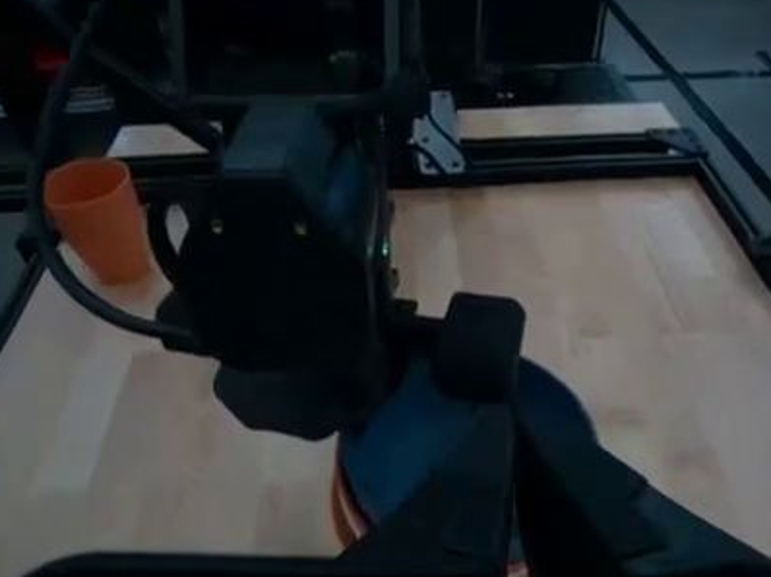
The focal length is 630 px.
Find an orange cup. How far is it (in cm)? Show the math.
Position in the image: (90, 192)
Opposite edges: (77, 159), (122, 283)
Size in pixels = sqrt((122 - 77)^2 + (283 - 159)^2) = 132 px
Real size ≈ 12.2 cm
Depth = focal length * real size / size in pixels = 630 * 12.2 / 132 = 58.2 cm
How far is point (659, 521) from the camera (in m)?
0.064
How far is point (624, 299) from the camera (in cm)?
61.5
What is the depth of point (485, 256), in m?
0.660
